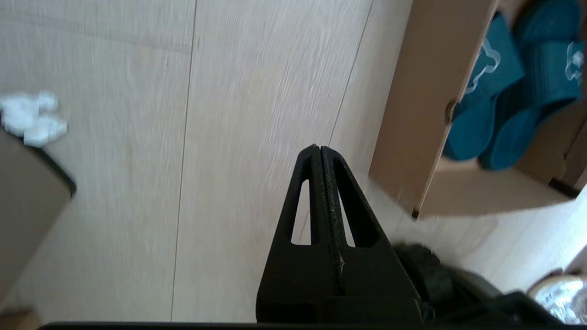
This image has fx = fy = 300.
### Give the depth of the point at (192, 152) relative to the camera. A rough figure will do. Spell it out.
Forty-one centimetres.

### Distance, the shoebox at (412, 115) to the point at (512, 231)? A rough figure will do. Spell it out.
Fifty-three centimetres.

### Depth estimate for the shoebox at (412, 115), please. A rough figure will do. Spell it out.
Thirty-nine centimetres.

### How much distance separates the camera from the point at (56, 34)? A rough figure will do. Spell it out.
Thirty-one centimetres.

### From where this photo was taken, how far away is the point at (512, 231)? A rough figure will do. Spell it out.
Seventy-one centimetres.

### How far from the camera would you say the point at (508, 238) is? A rough figure will do. Spell it out.
Seventy-two centimetres.

